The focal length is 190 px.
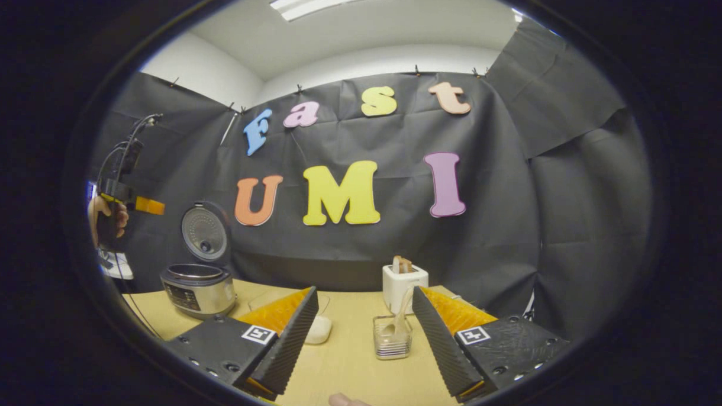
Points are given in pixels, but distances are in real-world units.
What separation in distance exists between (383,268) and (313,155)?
0.700 meters

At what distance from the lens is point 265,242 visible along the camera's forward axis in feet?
2.906

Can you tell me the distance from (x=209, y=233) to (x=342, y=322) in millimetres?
562

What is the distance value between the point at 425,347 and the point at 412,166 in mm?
763

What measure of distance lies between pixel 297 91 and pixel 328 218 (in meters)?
1.127

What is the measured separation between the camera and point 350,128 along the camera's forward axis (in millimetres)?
947

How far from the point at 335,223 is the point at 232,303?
0.568 meters

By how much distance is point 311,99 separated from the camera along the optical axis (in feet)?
3.588

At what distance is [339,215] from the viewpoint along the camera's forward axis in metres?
0.848

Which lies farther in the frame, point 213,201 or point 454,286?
point 213,201

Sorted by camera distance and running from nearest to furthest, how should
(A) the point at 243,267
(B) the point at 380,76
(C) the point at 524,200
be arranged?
(C) the point at 524,200 < (A) the point at 243,267 < (B) the point at 380,76

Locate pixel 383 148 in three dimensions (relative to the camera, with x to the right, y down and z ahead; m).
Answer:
(0.104, -0.294, 0.879)

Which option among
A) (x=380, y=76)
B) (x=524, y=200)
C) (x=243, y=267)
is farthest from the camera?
(x=380, y=76)

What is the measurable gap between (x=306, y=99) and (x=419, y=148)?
2.842 ft

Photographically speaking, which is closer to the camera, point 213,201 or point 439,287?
point 439,287

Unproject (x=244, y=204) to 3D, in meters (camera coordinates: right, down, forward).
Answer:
(-0.664, -0.005, 0.970)

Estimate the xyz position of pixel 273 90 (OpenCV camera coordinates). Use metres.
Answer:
(-1.119, -1.666, 1.916)

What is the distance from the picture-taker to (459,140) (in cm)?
76.8

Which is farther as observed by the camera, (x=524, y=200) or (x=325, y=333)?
(x=524, y=200)

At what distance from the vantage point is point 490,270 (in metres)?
0.635

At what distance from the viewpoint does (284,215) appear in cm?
90.7

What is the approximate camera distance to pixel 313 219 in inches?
34.26

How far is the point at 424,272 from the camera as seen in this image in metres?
0.554
